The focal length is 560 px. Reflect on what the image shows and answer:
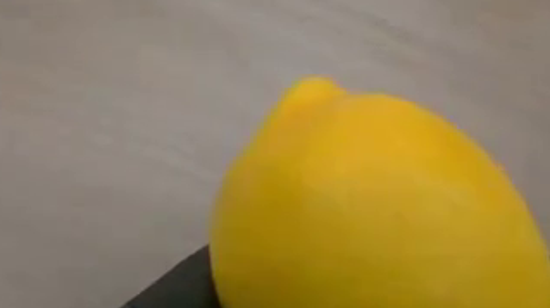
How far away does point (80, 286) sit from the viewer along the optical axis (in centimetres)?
11.6

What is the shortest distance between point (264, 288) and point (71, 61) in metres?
0.074

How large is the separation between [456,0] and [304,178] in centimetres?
6.9

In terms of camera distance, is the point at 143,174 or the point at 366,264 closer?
the point at 366,264

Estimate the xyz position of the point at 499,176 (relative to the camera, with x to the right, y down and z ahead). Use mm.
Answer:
(32, 3, 78)

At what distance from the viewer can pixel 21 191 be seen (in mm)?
120

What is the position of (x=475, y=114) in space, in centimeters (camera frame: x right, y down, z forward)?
(4.3, -0.9, 11.7)

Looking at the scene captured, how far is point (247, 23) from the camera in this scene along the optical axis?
0.124 m

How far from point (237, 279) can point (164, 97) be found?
0.054m

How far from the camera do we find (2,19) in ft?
0.416

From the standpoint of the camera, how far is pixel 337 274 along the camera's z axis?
71mm

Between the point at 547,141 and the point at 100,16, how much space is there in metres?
0.101

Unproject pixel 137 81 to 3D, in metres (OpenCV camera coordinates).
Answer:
(-0.029, -0.015, 0.123)

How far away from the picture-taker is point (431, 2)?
122 mm

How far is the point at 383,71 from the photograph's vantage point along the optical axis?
0.120 metres

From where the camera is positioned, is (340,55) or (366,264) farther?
(340,55)

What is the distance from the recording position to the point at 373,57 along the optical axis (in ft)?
0.396

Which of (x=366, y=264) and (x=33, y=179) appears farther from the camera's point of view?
(x=33, y=179)

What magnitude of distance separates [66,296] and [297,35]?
7.2 cm

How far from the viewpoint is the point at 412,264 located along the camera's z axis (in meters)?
0.069
